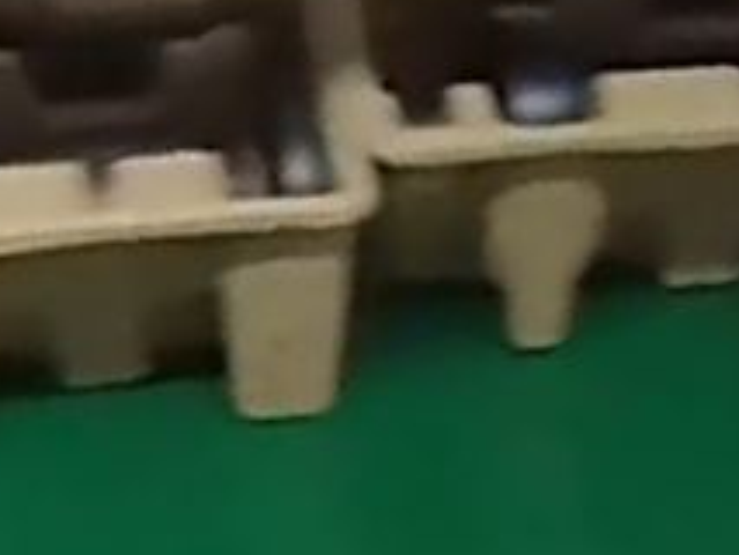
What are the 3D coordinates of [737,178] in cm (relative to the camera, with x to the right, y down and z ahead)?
(12.6, -3.4, 68.7)

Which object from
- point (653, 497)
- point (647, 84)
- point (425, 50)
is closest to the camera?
point (647, 84)

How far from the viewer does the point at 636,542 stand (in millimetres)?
834

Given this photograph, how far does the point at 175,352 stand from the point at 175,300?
2.9 cm

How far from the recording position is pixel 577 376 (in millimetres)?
785

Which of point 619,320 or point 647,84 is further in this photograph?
point 619,320

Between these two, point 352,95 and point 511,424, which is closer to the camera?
point 352,95

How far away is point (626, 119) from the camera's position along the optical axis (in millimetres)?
673

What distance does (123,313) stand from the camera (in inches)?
28.40

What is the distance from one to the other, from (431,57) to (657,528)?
0.23 m

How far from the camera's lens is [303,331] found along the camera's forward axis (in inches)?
27.22

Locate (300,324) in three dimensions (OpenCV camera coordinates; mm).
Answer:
(-24, 16, 687)

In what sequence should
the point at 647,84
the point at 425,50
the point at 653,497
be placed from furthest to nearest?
1. the point at 653,497
2. the point at 425,50
3. the point at 647,84

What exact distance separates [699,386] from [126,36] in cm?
26.0

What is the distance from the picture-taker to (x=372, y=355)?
0.80m

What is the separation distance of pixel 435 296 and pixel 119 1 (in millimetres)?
160

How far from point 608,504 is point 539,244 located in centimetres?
17.0

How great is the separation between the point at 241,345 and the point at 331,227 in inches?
2.53

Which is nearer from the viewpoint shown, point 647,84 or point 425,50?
point 647,84

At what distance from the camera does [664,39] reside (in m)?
0.77

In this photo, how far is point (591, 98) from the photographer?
2.280ft

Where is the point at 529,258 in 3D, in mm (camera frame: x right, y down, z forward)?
(56, -7, 706)

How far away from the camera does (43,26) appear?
71.7 cm
